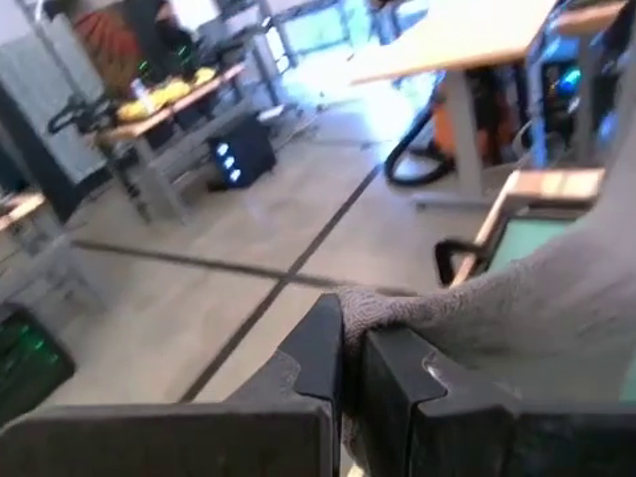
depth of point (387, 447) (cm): 7
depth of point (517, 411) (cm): 4
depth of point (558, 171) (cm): 93
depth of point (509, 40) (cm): 187
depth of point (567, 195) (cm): 85
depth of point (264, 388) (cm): 6
